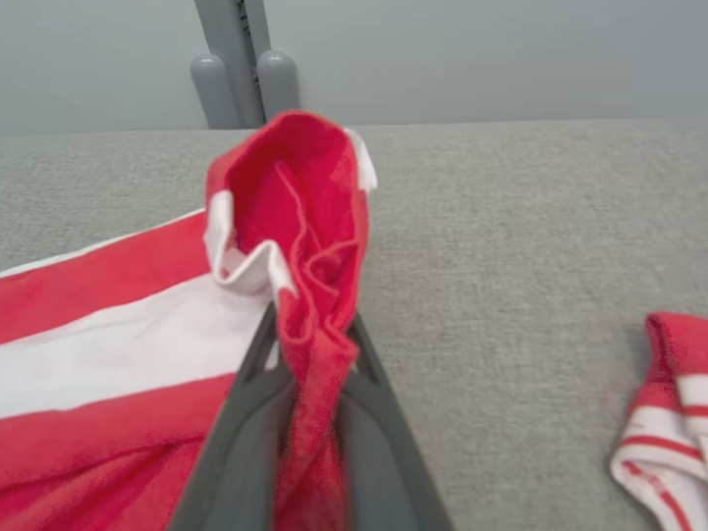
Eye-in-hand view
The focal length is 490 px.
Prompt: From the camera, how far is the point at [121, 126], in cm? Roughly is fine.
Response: 55 cm

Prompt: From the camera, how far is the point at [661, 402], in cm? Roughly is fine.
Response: 14 cm

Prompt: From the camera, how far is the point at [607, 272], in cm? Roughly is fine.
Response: 18 cm

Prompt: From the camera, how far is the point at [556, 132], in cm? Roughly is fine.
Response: 25 cm

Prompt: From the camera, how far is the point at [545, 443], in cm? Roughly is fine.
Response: 14 cm

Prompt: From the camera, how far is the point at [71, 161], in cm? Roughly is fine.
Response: 24 cm

